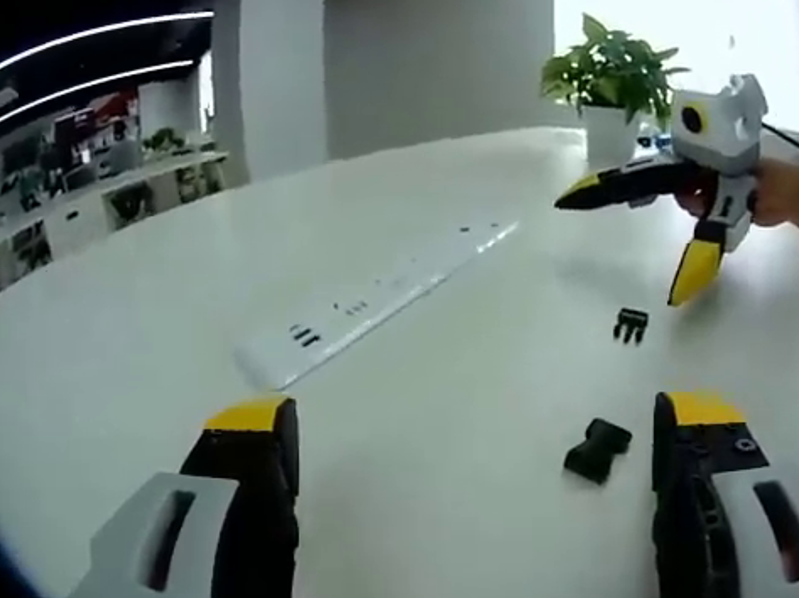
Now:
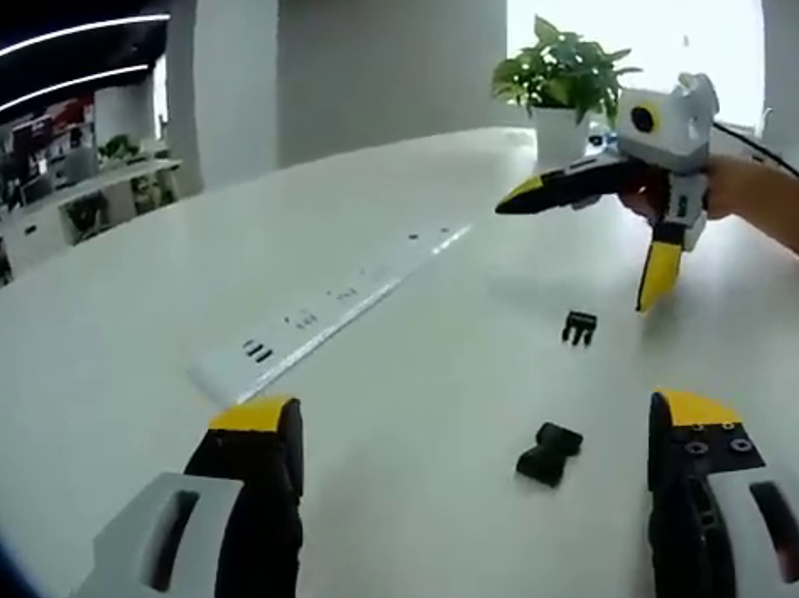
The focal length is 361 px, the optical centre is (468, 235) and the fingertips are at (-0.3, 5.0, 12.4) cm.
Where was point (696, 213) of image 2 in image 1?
[740, 214]
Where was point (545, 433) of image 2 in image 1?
[595, 429]
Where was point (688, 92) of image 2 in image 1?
[736, 92]
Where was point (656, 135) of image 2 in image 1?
[705, 136]
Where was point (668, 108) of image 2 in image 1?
[715, 109]
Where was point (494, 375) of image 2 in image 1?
[544, 369]
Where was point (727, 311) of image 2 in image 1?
[771, 315]
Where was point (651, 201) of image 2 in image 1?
[705, 203]
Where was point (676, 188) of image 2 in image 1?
[723, 189]
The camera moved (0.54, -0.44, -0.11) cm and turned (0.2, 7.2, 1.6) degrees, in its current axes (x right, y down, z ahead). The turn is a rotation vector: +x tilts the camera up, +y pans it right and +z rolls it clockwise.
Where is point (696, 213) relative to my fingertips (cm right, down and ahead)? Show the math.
In image 1: (740, 214)
Lens distortion: too large to triangulate
Estimated depth ≈ 21.9 cm
Right of the camera ≈ 16.2 cm
Down from the camera ≈ -1.6 cm
Offset = (right, down, depth) − fingertips = (16.2, -1.6, 21.9) − (-0.3, 5.0, 12.4) = (16.5, -6.6, 9.5) cm
Would the fingertips close on that exact spot? no
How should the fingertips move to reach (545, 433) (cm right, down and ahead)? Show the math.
In image 1: (595, 429)
Lens distortion: too large to triangulate
Estimated depth ≈ 13.6 cm
Right of the camera ≈ 3.3 cm
Down from the camera ≈ 8.5 cm
Offset = (right, down, depth) − fingertips = (3.3, 8.5, 13.6) − (-0.3, 5.0, 12.4) = (3.6, 3.5, 1.2) cm
Would the fingertips close on that exact spot? no
